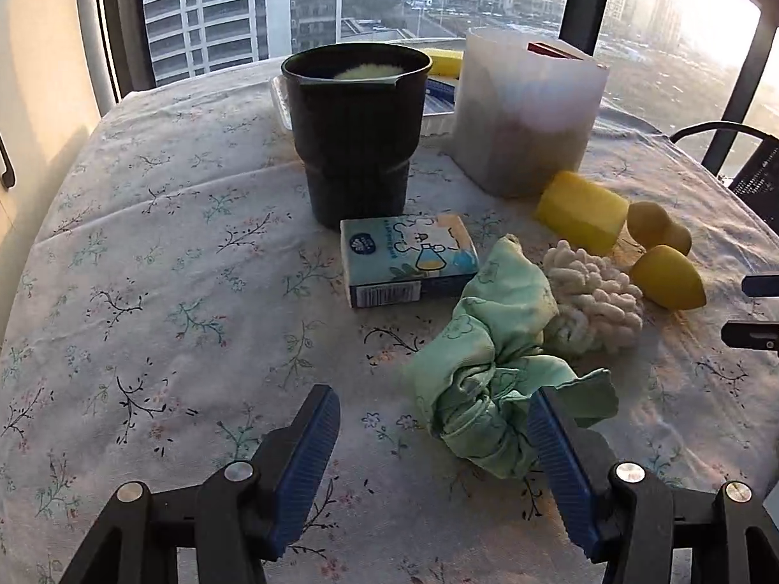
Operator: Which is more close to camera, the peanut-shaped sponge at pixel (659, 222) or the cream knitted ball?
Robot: cream knitted ball
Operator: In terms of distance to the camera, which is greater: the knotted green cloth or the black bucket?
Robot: black bucket
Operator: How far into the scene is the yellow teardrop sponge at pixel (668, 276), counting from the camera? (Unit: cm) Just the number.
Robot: 22.7
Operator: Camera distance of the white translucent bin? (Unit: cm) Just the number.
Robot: 25.0
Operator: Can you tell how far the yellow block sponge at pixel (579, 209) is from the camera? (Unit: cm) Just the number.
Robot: 27.1
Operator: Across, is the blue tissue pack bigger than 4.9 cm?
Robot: yes
